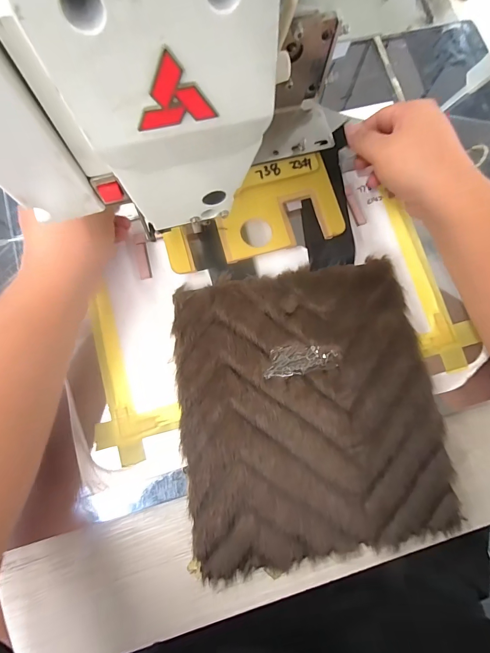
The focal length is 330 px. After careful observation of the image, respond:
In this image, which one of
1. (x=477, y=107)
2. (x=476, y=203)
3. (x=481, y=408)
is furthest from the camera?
(x=477, y=107)

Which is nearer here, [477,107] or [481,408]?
[481,408]

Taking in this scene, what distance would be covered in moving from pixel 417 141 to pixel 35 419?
1.283ft

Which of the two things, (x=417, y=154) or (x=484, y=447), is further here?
(x=484, y=447)

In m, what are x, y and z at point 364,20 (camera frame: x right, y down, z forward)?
(0.157, -0.402, 0.438)

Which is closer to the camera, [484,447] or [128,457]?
[128,457]

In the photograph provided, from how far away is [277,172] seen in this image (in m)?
0.346

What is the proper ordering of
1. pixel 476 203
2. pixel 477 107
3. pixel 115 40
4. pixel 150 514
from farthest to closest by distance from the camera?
pixel 477 107, pixel 150 514, pixel 476 203, pixel 115 40

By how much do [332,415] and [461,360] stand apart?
15.0cm

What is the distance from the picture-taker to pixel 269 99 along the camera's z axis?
0.168 m

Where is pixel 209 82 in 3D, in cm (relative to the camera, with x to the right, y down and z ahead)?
(-1.6, -11.1, 15.1)

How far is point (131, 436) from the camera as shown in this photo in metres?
0.310

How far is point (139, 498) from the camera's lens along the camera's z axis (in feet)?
1.027

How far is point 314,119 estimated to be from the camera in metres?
0.359

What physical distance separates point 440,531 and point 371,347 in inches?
7.32

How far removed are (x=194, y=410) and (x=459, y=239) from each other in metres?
0.279

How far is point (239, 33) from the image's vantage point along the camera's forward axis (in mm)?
136

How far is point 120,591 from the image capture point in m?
0.310

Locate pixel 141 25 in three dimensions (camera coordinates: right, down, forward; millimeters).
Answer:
(-38, -112, 124)

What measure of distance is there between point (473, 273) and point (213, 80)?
0.869ft

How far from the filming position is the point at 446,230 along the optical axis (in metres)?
0.296

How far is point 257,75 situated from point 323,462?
0.293 metres

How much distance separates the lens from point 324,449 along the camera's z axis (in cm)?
30.8
